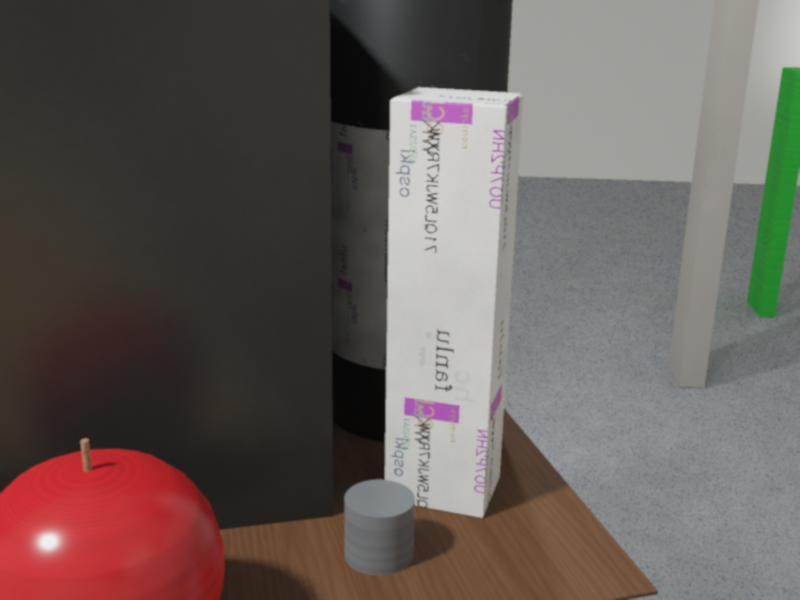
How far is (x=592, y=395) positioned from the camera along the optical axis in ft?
8.159

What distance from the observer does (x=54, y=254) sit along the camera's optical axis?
34.2cm

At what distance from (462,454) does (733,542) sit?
1.650 meters

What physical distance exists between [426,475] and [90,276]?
0.163m

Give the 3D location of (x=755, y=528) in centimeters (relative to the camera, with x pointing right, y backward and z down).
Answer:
(72.0, -191.5, 46.3)

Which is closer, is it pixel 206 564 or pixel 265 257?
pixel 206 564

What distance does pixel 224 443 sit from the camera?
38.3 cm

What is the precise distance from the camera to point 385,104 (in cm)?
41.3

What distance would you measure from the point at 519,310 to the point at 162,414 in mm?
2750

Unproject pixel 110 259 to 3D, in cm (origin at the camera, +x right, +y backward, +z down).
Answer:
(-10.6, -34.7, -1.5)

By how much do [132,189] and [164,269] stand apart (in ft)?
0.106

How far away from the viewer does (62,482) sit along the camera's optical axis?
0.289 m

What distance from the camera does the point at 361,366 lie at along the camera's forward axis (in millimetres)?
461

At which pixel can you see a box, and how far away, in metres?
(450, 291), 0.377 metres

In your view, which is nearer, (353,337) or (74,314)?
(74,314)

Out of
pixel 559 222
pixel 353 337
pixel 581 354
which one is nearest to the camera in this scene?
pixel 353 337

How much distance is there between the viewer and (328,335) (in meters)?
0.378

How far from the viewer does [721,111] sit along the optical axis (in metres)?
2.288
